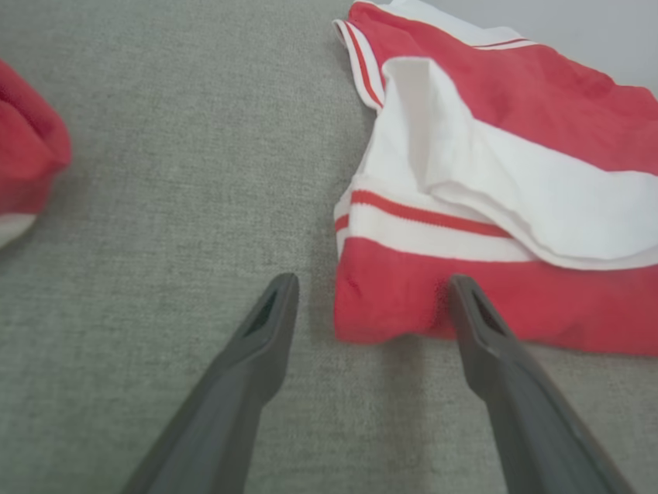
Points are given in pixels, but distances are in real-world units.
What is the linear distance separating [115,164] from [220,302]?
6.0cm

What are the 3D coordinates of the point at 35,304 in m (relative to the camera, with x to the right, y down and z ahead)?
(-0.074, 0.015, 0.098)

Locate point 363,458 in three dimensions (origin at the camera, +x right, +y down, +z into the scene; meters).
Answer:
(0.009, 0.057, 0.096)

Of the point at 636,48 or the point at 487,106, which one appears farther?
the point at 636,48

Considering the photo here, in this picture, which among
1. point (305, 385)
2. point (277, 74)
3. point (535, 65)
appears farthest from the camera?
point (535, 65)

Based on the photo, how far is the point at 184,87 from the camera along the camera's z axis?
160mm

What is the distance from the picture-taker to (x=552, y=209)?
0.13 m

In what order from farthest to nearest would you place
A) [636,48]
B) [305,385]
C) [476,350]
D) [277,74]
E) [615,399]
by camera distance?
[636,48] > [277,74] > [615,399] > [305,385] > [476,350]

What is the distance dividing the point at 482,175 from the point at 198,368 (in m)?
0.10

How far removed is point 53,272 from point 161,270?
0.086 feet

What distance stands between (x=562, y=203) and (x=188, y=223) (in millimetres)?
130

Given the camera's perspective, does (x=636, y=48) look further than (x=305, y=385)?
Yes

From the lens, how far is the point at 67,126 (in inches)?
5.23

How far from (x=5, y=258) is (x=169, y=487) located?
8.3 cm

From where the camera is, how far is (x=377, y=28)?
215mm

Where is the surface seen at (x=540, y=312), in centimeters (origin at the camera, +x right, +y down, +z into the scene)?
(7.3, 2.2, 12.2)

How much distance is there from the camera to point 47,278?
0.10 metres

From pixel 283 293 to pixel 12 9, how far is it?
18.3cm

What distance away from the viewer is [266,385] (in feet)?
0.27

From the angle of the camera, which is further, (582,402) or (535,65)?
(535,65)

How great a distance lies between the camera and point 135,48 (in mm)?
169

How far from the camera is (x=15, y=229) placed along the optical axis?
0.320 feet

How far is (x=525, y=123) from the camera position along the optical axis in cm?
19.3
